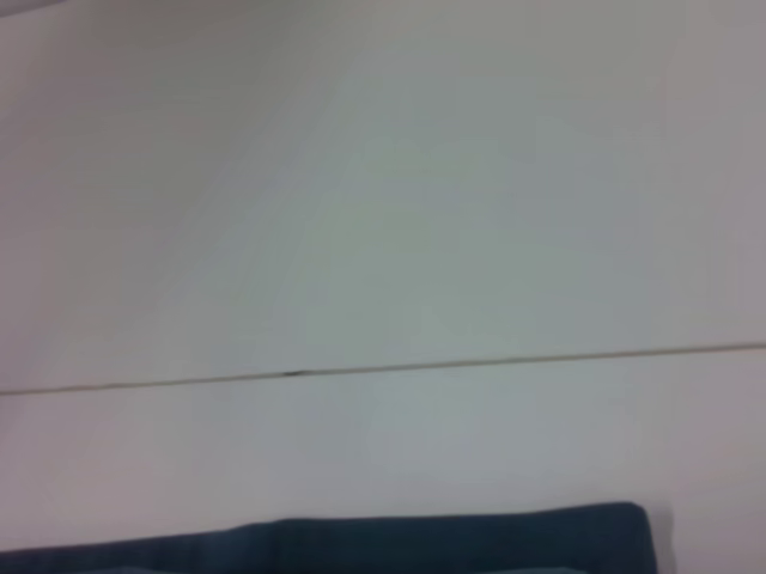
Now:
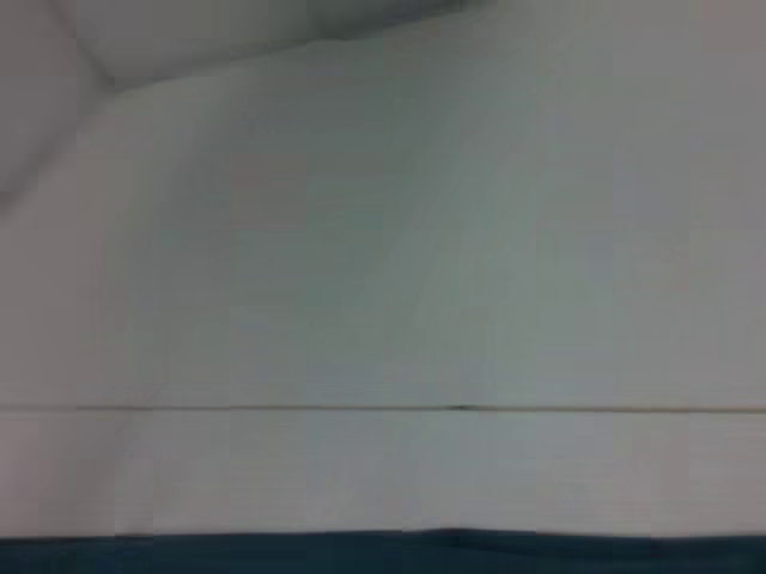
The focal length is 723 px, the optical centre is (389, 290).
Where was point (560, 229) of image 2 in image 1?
[437, 178]
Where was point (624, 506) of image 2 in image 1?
[508, 459]
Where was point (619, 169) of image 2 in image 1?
[494, 116]
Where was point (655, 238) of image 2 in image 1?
[532, 184]
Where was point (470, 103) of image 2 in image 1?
[341, 53]
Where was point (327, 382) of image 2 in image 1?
[188, 352]
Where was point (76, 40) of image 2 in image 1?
out of view
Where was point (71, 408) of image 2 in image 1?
out of view
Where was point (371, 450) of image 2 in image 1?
[238, 422]
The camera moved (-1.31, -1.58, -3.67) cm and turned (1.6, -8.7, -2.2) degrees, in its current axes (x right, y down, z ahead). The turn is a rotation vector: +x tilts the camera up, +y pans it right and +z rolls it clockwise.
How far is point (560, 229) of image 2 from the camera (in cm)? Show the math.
Same point in image 1: (437, 178)
Lens distortion: small
Corrected for the turn = (437, 178) rotated by (-1.6, 8.7, 2.2) degrees = (553, 200)
Disparity in y = 200 - 229 = -29 px
Pixels from centre = 200 - 290 = -90 px
Depth = (focal length * move down - pixels from centre * move ahead) / disparity = (723 * (-1.58) - (-90) * (-3.67)) / (-29) = (-1142.34 - 330.3) / (-29) = -1472.64 / (-29) = 50.8 cm
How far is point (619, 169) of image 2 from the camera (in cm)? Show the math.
Same point in image 1: (494, 116)
Lens distortion: small
Corrected for the turn = (494, 116) rotated by (-1.6, 8.7, 2.2) degrees = (615, 138)
Disparity in y = 138 - 169 = -31 px
Pixels from centre = 138 - 290 = -152 px
Depth = (focal length * move down - pixels from centre * move ahead) / disparity = (723 * (-1.58) - (-152) * (-3.67)) / (-31) = (-1142.34 - 557.84) / (-31) = -1700.18 / (-31) = 54.8 cm
